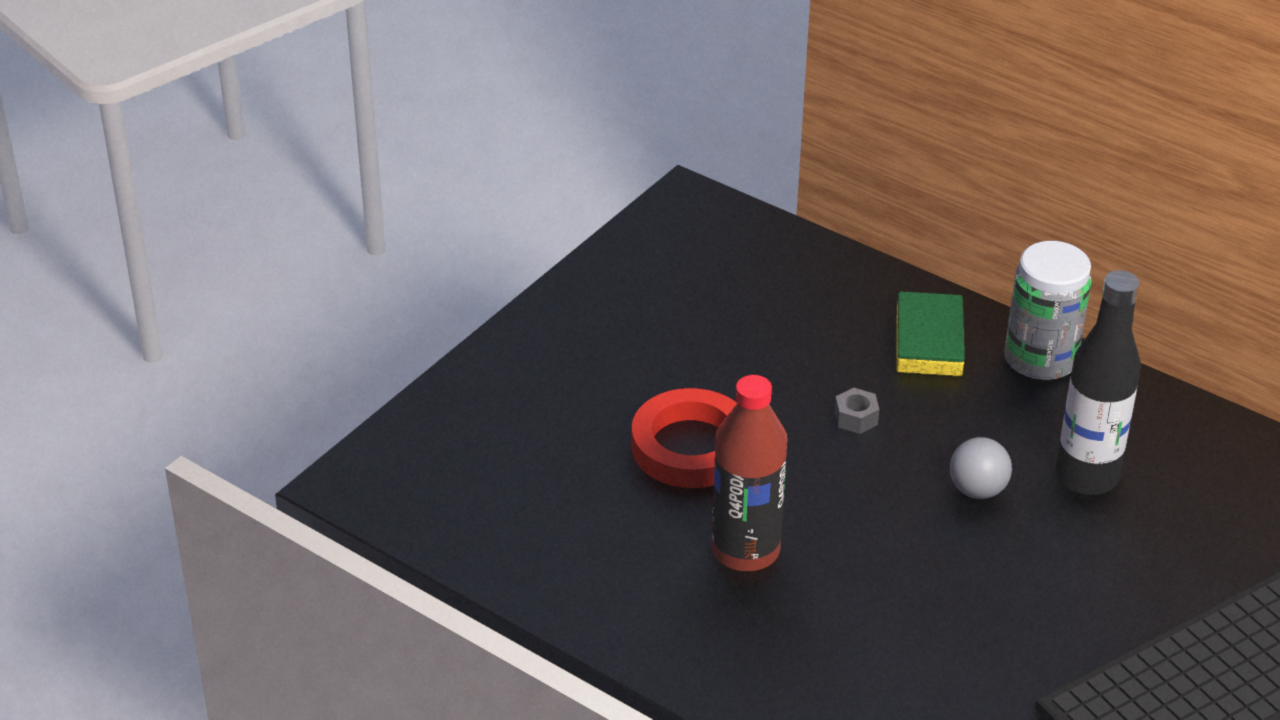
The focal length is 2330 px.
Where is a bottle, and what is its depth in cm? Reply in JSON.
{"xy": [1101, 393], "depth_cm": 209.0}
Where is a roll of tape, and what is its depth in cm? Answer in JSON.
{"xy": [667, 414], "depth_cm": 223.1}
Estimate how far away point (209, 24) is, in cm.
305.8
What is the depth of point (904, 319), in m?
2.33
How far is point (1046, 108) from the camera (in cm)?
257.6
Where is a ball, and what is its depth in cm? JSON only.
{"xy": [980, 468], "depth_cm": 212.8}
